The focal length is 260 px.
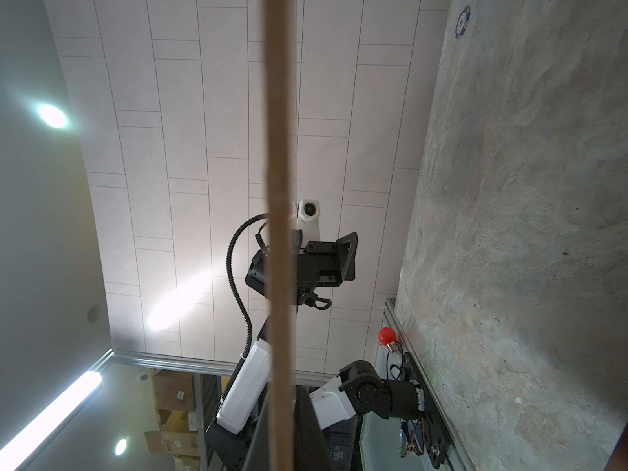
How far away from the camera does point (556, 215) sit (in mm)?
280

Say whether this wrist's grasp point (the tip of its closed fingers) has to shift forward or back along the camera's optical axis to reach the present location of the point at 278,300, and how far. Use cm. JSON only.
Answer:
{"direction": "back", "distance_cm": 3.5}

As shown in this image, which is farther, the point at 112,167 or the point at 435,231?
the point at 112,167

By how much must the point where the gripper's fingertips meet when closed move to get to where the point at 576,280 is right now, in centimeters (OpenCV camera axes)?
(24.2, -1.9, 16.3)

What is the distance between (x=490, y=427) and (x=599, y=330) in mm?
185

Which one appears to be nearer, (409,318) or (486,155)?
(486,155)

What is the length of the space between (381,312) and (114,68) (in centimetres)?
98.3

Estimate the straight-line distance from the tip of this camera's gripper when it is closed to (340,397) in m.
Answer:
0.468

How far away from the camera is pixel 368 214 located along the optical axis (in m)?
0.757

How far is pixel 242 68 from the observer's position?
0.682 meters

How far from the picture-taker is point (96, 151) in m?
0.737

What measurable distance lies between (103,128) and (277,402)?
3.098 ft

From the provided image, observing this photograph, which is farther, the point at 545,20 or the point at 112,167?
the point at 112,167

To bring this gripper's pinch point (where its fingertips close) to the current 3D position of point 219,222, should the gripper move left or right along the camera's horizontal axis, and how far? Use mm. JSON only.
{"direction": "left", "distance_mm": 278}

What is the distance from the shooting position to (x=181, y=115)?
709mm

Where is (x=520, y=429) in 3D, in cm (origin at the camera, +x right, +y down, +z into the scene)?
(22.2, 19.5, 29.0)

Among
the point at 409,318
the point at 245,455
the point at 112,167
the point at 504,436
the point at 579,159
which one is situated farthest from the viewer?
the point at 112,167

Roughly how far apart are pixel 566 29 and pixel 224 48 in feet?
2.142

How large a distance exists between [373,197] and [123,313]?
90.7cm

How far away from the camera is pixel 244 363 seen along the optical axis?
49.5cm

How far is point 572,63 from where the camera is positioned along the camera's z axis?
11.26 inches

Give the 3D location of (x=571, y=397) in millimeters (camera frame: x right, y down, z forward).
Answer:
(226, 134, 243)

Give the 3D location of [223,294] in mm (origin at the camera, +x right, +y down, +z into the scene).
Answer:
(-296, 181, 830)

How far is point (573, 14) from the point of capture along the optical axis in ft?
0.965

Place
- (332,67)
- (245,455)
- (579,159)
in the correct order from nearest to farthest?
(579,159)
(245,455)
(332,67)

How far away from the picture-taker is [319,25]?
660mm

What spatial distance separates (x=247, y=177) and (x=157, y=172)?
0.267m
